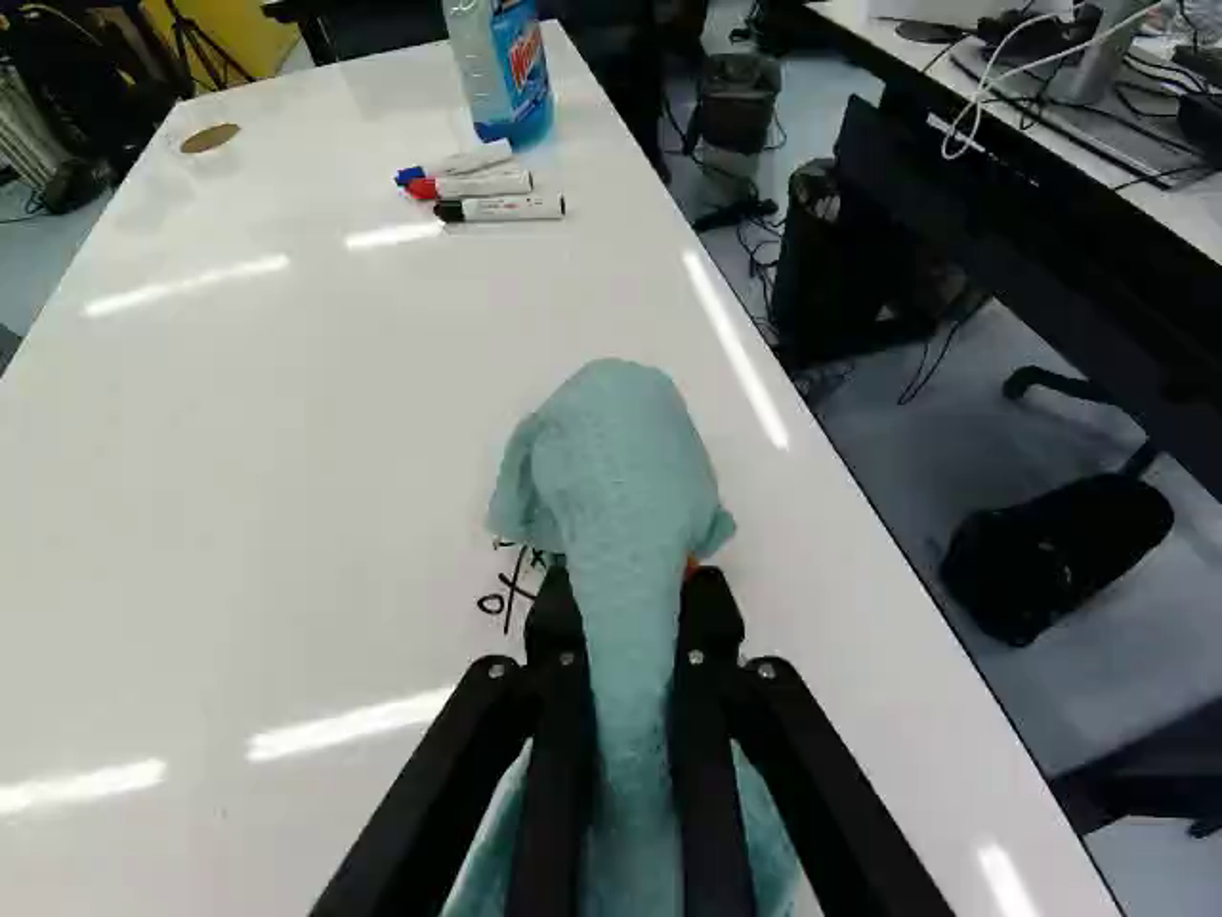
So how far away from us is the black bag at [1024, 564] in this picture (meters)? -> Around 0.805 m.
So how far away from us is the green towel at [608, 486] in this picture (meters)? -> Around 0.143 m.
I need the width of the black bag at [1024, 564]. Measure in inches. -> 7.4 in
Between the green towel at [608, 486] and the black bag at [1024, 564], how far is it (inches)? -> It comes to 38.7 in.
